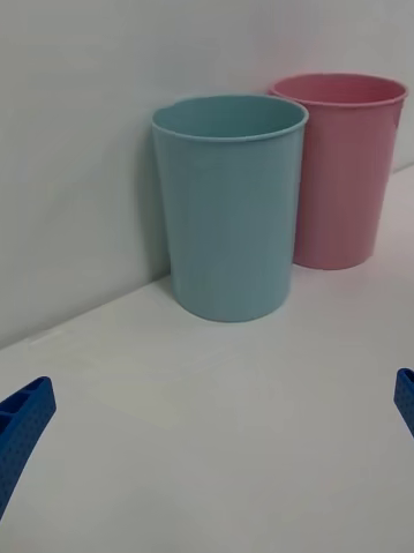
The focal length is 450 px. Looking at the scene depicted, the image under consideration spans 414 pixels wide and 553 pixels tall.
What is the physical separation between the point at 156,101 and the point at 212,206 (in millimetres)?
151

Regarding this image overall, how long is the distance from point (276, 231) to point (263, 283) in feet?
0.210

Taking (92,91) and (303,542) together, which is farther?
(92,91)

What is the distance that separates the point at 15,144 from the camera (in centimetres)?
44.0

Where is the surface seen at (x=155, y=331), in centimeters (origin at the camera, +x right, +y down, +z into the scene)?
(-5.9, 6.3, 52.9)

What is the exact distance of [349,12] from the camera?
600 mm

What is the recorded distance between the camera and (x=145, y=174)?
0.534 metres

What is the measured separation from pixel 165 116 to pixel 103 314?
245 millimetres

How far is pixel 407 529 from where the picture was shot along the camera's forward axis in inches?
13.21

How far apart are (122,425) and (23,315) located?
7.35 inches

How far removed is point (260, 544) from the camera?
1.104 ft

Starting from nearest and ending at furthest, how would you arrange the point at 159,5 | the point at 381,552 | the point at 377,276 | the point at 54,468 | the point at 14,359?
the point at 381,552
the point at 54,468
the point at 159,5
the point at 14,359
the point at 377,276

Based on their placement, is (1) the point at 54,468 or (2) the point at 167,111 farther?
(2) the point at 167,111

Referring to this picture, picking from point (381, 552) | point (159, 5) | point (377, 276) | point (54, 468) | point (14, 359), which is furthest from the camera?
point (377, 276)

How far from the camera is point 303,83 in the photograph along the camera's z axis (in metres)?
0.594

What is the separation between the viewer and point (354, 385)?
17.57 inches

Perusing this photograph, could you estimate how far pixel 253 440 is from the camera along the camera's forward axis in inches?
15.95

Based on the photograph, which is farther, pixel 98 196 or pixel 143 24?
pixel 98 196

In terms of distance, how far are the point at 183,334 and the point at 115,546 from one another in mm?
227

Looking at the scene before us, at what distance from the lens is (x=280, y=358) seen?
0.482 m

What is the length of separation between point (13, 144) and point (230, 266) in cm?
24.5

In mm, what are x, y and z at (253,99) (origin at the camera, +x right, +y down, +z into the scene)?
(54, -206, 518)

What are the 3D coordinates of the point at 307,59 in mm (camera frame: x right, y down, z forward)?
(136, -294, 594)
